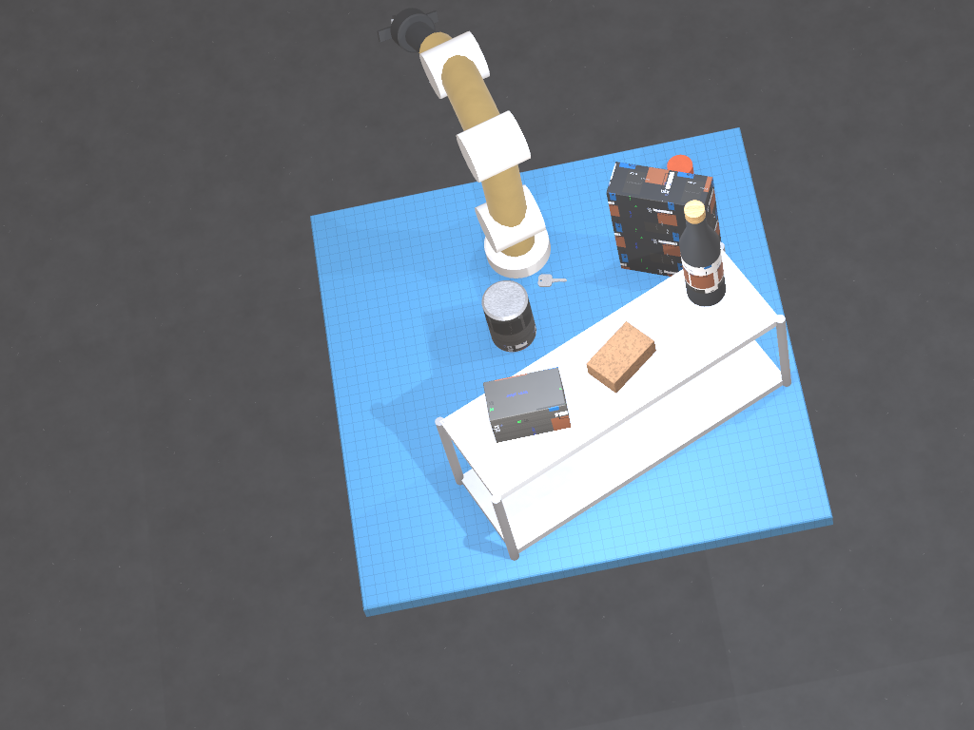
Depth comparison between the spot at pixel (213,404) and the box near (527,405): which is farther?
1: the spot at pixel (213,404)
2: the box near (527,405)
1
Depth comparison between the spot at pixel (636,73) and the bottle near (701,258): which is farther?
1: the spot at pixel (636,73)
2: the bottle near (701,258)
1
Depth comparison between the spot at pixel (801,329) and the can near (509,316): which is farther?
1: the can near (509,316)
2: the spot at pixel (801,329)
2
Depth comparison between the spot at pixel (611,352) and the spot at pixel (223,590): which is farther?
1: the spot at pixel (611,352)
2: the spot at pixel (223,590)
2
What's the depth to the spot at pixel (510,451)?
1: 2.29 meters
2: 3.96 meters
2
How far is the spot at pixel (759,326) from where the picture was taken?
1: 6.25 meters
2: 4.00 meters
2
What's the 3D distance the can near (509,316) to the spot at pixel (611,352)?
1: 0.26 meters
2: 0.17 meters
1
